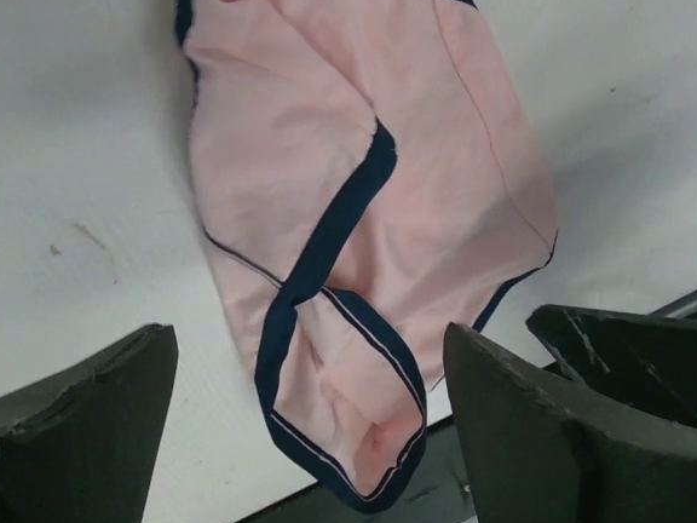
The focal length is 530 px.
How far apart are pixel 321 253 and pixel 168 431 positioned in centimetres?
15.0

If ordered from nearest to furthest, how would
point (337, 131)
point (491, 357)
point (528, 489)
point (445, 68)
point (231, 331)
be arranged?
point (528, 489) < point (491, 357) < point (337, 131) < point (445, 68) < point (231, 331)

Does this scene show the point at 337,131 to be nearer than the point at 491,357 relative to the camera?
No

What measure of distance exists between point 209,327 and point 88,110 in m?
0.121

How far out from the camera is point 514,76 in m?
0.260

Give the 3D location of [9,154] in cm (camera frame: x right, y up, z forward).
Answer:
(-13.8, 4.3, 20.2)

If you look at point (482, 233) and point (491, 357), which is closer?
point (491, 357)

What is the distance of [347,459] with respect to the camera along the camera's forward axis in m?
0.289

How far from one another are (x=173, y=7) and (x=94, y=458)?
0.565 ft

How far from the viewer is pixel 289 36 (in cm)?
18.7

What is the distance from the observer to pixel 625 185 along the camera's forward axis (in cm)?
31.8

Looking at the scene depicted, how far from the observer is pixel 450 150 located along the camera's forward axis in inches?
10.49

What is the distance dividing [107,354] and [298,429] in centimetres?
18.7

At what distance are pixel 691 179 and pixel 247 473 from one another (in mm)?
335

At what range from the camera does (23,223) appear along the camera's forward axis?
0.710ft

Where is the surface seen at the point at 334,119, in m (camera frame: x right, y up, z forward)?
(-0.006, 0.056, 0.210)

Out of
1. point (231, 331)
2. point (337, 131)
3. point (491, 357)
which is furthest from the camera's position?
point (231, 331)

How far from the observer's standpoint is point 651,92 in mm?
291

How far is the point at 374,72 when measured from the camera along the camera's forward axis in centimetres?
22.6

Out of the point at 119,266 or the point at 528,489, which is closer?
the point at 528,489

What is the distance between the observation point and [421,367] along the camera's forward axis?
33.8 centimetres

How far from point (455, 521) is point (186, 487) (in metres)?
0.247

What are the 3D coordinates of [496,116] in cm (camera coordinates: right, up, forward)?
(7.3, 7.2, 26.6)
